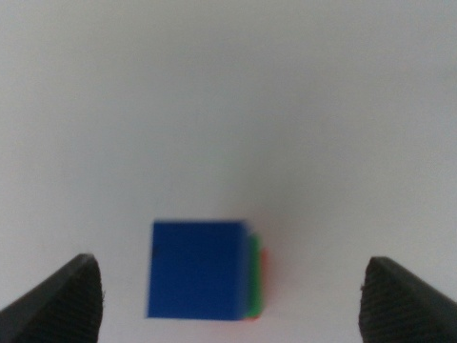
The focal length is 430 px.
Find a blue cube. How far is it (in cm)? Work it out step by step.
Position in the image: (199, 277)
Endpoints: (197, 318), (201, 222)
Size in the image = sqrt((201 - 197)^2 + (318 - 222)^2) = 96 px
Actual size ≈ 4.7 cm
Depth = focal length * actual size / size in the image = 430 * 4.7 / 96 = 21.1 cm
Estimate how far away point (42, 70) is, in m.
0.428
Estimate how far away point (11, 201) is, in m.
0.402
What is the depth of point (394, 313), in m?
0.100
